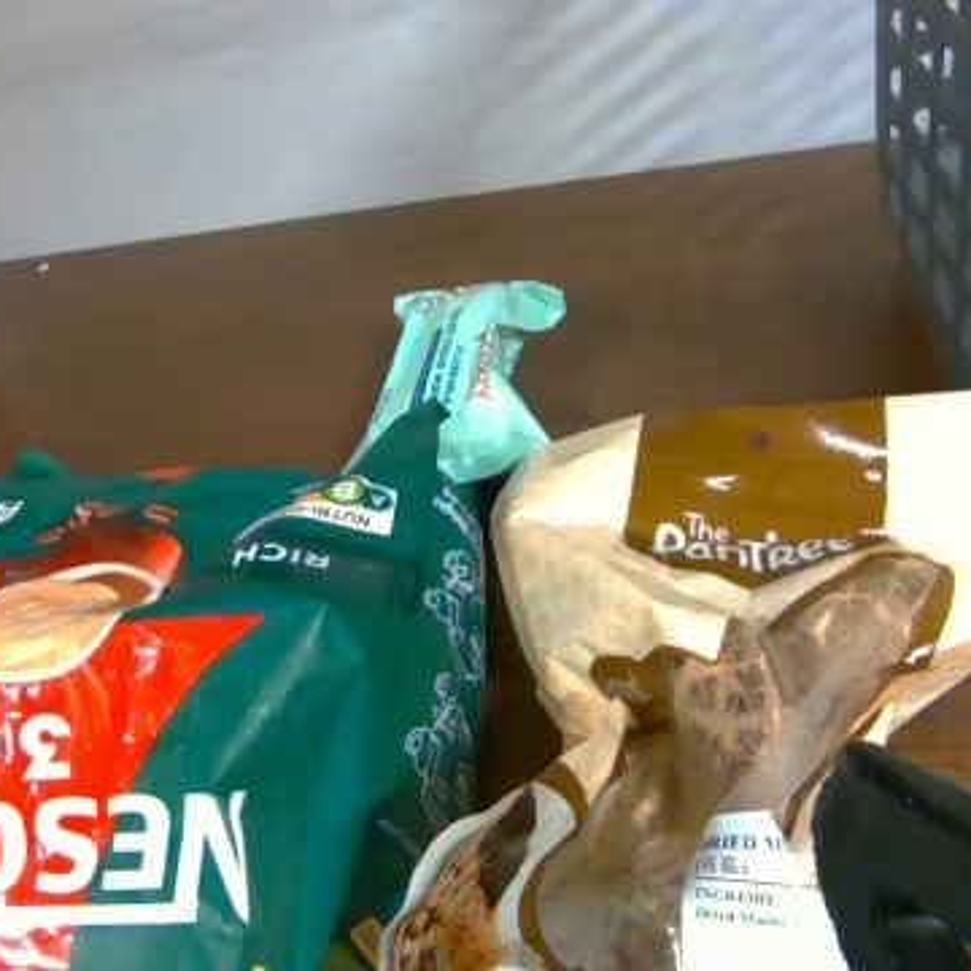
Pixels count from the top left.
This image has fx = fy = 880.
1. What is the Euclidean distance from the gripper fingertips to the tan snack bag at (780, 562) in centimetres? Just the number.
17.2
